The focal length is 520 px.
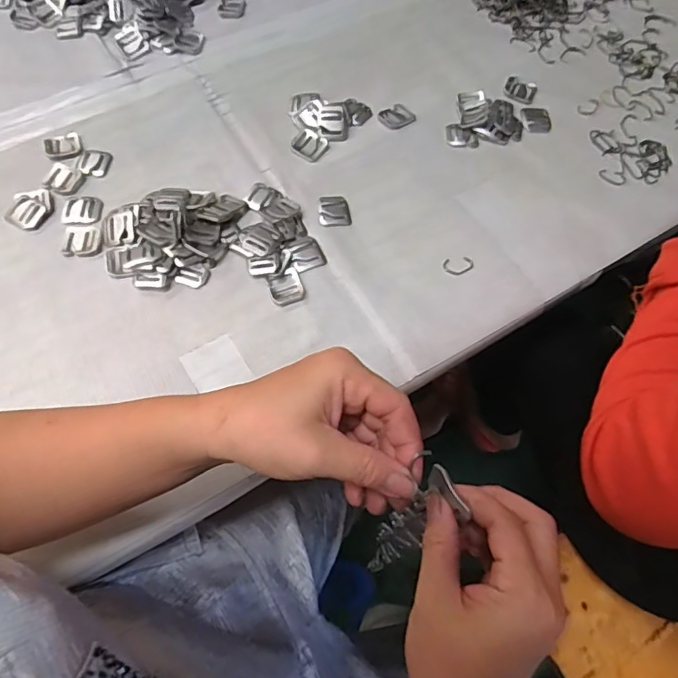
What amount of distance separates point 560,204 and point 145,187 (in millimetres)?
420

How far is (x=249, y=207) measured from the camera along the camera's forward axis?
1.653 feet

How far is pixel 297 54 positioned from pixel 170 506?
0.52 metres

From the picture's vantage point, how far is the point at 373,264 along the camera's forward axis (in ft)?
1.61

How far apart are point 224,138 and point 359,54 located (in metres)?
0.20

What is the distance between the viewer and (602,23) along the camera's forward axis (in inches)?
25.70

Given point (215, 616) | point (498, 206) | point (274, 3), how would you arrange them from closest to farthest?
point (215, 616) < point (498, 206) < point (274, 3)

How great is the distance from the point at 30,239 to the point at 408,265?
0.36 metres

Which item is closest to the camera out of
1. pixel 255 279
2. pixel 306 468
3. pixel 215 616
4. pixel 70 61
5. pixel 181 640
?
pixel 306 468

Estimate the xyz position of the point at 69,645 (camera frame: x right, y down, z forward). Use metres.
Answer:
(-0.108, 0.123, 0.207)

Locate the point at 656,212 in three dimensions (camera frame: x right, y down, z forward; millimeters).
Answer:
(323, -129, 524)

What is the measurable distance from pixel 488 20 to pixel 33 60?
0.54 meters

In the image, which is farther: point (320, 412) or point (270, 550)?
point (270, 550)

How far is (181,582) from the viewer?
414 mm

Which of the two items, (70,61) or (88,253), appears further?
(70,61)

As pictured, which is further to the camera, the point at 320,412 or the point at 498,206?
the point at 498,206

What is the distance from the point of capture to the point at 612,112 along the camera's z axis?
0.59 meters

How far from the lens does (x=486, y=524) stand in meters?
0.26

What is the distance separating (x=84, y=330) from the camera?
1.484 ft

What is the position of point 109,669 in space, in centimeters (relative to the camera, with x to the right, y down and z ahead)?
(-9.4, 13.5, 21.1)

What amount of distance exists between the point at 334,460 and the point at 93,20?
2.061 feet

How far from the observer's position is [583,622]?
514 millimetres

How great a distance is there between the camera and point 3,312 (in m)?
0.45
